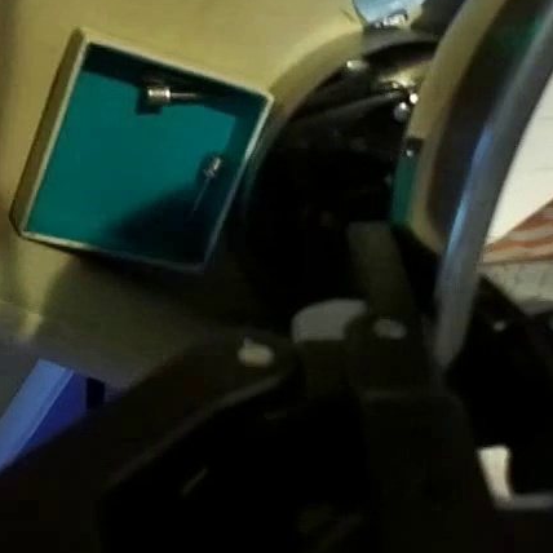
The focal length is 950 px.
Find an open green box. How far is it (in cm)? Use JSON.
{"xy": [140, 159], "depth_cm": 33.7}
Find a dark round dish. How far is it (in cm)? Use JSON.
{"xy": [327, 166], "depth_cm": 35.0}
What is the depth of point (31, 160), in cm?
32.5
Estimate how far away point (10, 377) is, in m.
1.647
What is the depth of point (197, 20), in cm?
33.1
